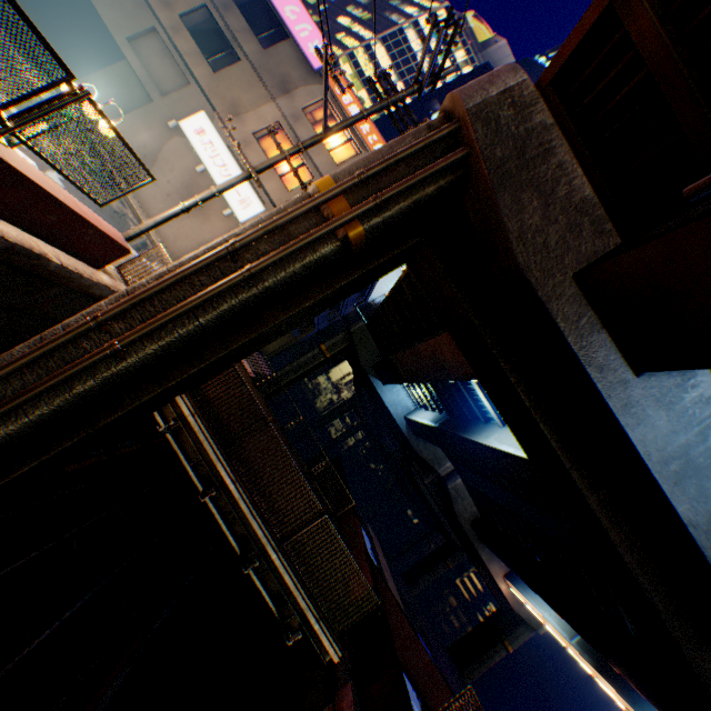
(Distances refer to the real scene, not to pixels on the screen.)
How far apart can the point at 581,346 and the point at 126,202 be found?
60.6ft

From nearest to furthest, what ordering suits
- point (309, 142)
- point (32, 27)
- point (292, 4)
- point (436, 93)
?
point (32, 27)
point (309, 142)
point (292, 4)
point (436, 93)

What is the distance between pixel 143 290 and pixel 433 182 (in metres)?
5.67

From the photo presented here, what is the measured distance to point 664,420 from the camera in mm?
6395

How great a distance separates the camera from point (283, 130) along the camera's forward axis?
62.4 feet

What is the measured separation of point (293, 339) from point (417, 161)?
95.0 ft

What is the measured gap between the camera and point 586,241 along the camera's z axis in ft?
21.5

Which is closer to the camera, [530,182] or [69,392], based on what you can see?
[69,392]

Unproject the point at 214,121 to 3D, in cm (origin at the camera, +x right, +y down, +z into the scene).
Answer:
(-735, -1223, 1859)

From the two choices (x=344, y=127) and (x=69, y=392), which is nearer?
(x=69, y=392)

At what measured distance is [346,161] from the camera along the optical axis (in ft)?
63.0

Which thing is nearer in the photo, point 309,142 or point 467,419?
point 309,142

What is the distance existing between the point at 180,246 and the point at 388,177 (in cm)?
1461

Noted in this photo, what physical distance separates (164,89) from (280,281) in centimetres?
1956

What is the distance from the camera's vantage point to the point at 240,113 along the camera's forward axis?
18766 mm

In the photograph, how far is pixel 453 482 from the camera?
32094mm

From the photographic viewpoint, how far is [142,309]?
20.8ft

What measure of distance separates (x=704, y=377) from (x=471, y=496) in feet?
94.0

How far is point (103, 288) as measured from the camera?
730 cm

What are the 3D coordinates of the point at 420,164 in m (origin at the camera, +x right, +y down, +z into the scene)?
(1.27, -3.73, 6.96)

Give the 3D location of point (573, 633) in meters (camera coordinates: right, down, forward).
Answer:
(14.51, 18.49, 23.62)

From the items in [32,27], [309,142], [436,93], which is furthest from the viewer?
[436,93]

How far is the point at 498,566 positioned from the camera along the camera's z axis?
104ft
